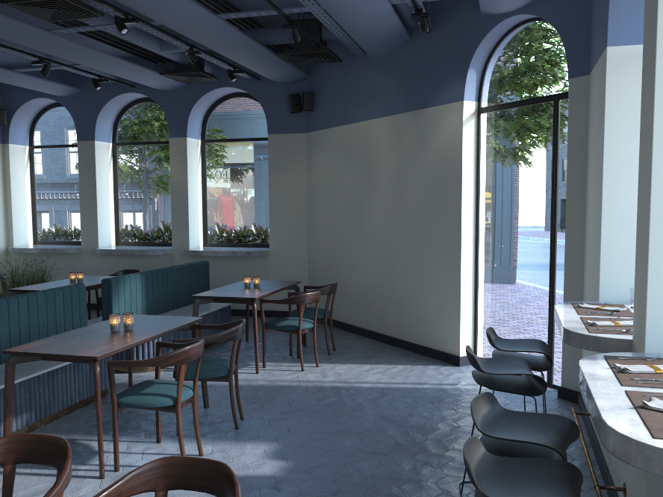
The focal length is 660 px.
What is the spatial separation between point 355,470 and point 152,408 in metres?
1.34

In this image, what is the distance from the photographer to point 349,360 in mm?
7077

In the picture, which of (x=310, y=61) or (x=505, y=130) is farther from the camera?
(x=310, y=61)

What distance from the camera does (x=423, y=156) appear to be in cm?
718

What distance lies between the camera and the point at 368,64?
805 cm

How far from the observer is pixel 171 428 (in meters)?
4.91

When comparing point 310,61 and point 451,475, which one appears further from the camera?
point 310,61

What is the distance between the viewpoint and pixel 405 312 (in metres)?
7.57

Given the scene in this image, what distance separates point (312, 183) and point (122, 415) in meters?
4.93

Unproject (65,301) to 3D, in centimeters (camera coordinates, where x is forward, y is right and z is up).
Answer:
(578, -234, -46)

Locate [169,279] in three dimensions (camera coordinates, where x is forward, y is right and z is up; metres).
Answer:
(7.56, -1.86, -0.36)

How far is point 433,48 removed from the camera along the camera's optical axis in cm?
698

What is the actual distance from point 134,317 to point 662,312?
393 centimetres

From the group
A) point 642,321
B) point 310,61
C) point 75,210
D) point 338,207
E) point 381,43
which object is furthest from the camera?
point 75,210

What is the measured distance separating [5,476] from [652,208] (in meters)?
2.87

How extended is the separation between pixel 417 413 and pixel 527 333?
1.60m

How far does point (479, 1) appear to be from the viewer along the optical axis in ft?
19.5

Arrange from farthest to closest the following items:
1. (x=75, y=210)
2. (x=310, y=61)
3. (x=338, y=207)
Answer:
(x=75, y=210), (x=338, y=207), (x=310, y=61)

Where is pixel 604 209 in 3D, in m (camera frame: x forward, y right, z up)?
(4.44, 1.82, 0.26)

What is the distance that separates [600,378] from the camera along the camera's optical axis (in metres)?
2.51

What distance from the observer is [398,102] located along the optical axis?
24.8ft

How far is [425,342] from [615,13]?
3.98 m

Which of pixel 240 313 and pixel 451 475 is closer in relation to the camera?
pixel 451 475
